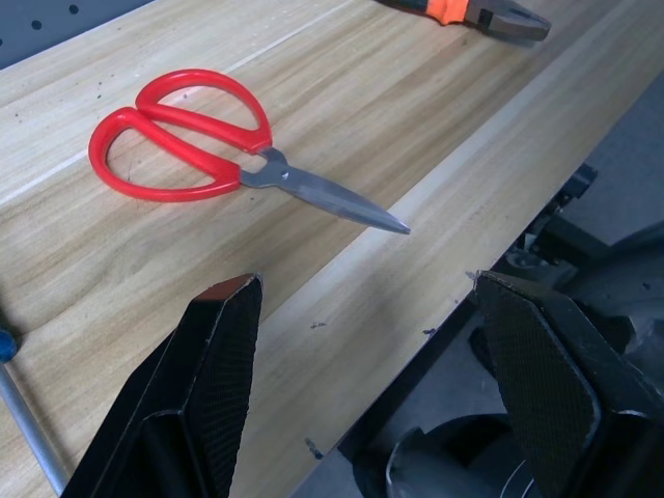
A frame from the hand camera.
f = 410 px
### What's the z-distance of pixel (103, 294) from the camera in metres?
0.176 meters.

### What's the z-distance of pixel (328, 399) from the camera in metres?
0.157 meters.

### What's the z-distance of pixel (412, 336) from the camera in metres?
0.170 meters.

